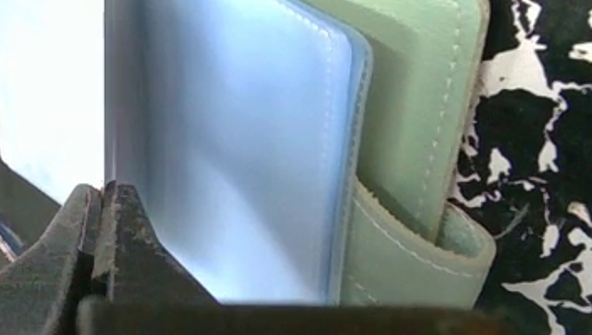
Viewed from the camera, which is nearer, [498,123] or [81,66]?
[498,123]

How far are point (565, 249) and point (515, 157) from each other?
0.02 meters

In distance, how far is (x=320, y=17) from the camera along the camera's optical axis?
0.14 meters

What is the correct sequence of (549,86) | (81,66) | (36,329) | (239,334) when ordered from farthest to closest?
(81,66), (549,86), (36,329), (239,334)

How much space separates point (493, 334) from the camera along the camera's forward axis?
0.04 metres

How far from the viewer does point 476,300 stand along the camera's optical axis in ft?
0.47

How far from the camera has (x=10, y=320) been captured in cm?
7.4

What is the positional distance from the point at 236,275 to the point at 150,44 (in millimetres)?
57

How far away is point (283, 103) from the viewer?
145 mm

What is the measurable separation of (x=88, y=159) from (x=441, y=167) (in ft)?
0.33

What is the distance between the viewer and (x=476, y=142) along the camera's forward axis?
0.13 meters

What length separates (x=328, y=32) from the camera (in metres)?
0.13

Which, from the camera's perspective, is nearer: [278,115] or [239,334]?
[239,334]

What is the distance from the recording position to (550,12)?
4.53 inches

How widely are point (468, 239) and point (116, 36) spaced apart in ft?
0.29

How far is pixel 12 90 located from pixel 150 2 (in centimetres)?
6.9

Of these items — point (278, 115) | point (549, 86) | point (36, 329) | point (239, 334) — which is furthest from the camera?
point (278, 115)

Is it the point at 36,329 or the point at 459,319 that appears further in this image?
the point at 36,329

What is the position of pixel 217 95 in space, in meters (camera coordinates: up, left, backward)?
(0.016, 0.017, -0.157)

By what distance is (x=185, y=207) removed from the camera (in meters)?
0.18

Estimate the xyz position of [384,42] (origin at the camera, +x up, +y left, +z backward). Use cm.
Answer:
(2.2, -1.5, -13.1)

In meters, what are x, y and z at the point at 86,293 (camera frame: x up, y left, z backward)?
(-0.016, 0.027, -0.091)
